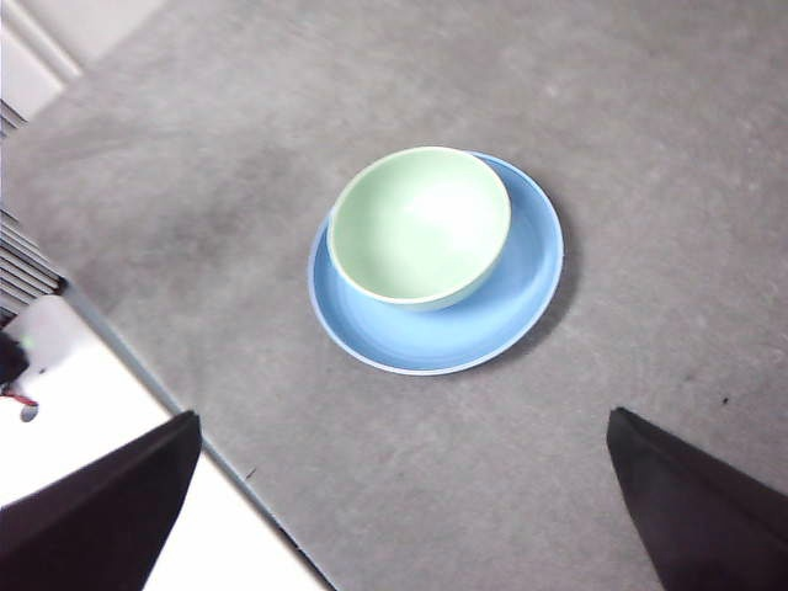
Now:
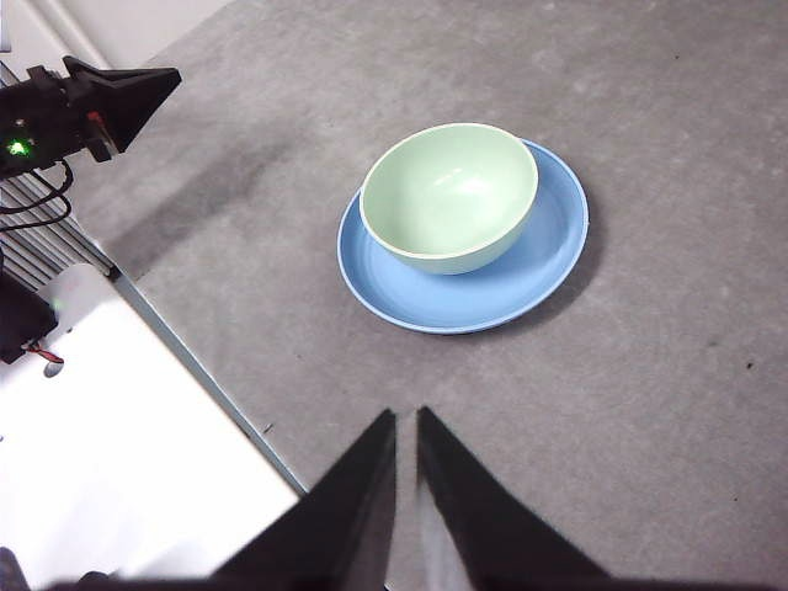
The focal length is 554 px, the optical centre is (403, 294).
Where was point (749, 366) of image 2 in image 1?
[725, 401]
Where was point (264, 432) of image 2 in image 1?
[247, 477]
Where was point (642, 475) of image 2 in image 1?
[620, 517]
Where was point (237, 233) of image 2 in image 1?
[205, 260]
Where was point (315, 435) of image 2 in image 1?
[299, 480]
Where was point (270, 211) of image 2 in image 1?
[238, 235]
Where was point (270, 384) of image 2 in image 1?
[250, 427]
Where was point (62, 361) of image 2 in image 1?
[37, 404]
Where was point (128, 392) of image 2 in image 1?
[108, 438]
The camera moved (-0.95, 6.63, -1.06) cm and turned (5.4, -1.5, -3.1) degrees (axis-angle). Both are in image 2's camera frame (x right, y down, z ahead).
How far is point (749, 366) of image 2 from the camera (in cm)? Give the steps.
In image 1: (725, 401)
Lens distortion: small
Corrected for the turn = (725, 401) rotated by (-5.4, 1.5, 3.1) degrees = (745, 477)
Disparity in y = 477 - 366 = 111 px
Pixels from centre = 477 - 294 = 183 px
Depth = (focal length * move down - pixels from centre * move ahead) / disparity = (554 * 6.63 - 183 * (-1.06)) / 111 = (3673.02 - (-193.98)) / 111 = 3867 / 111 = 34.8 cm
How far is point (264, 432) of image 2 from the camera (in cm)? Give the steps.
In image 1: (247, 477)
Lens distortion: small
Corrected for the turn = (247, 477) rotated by (-5.4, 1.5, 3.1) degrees = (246, 527)
Disparity in y = 527 - 432 = 95 px
Pixels from centre = 527 - 294 = 233 px
Depth = (focal length * move down - pixels from centre * move ahead) / disparity = (554 * 6.63 - 233 * (-1.06)) / 95 = (3673.02 - (-246.98)) / 95 = 3920 / 95 = 41.3 cm
